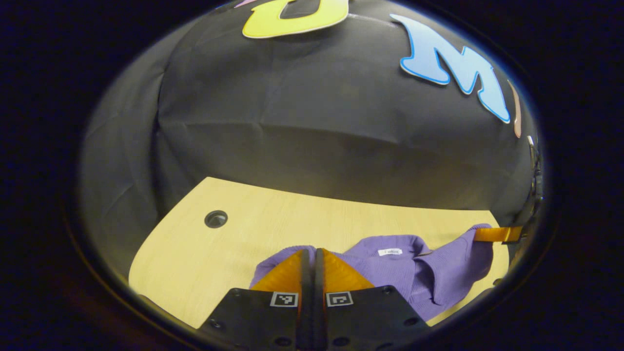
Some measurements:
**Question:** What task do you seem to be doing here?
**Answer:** Handling or folding a purple cloth.

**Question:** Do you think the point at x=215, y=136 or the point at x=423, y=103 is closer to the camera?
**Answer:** the point at x=423, y=103

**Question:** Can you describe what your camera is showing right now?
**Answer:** A purple piece of fabric lies on a pale wooden table in front of my gripper, with a dark cloth backdrop behind it carrying large colourful letters.

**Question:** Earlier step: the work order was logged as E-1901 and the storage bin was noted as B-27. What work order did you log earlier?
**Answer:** The work order I logged was E-1901.

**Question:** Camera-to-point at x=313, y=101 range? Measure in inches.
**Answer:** roughly 11.5 inches

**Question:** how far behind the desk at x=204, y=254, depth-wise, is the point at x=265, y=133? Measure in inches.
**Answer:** roughly 5.5 inches

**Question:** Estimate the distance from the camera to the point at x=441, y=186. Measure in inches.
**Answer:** roughly 12.7 inches

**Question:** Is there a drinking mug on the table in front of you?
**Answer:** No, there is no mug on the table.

